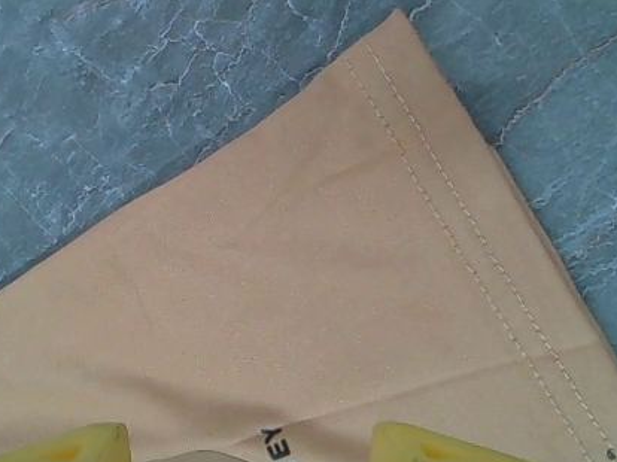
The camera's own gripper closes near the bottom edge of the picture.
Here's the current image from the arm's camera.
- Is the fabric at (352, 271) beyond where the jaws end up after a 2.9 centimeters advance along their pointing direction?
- yes
